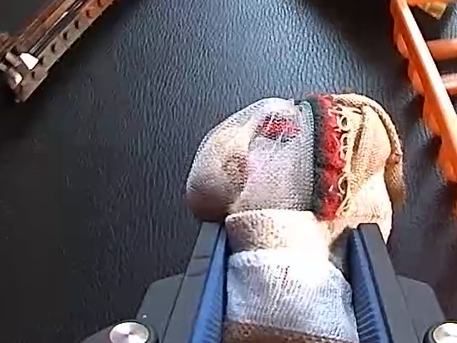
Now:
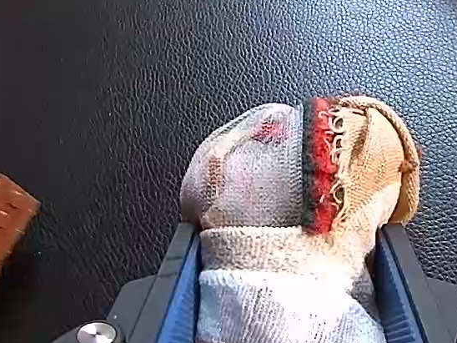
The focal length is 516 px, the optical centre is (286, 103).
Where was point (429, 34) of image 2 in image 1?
hidden
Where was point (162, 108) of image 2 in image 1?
[51, 206]
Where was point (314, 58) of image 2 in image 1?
hidden
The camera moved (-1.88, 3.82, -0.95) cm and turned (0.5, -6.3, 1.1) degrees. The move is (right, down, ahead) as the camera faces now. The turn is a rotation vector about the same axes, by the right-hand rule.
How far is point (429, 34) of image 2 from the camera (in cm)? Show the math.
In image 1: hidden, so can't triangulate
Depth by eye ≈ 18.5 cm
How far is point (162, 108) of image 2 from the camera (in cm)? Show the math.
In image 1: (51, 206)
Lens distortion: too large to triangulate
Depth by eye ≈ 18.7 cm
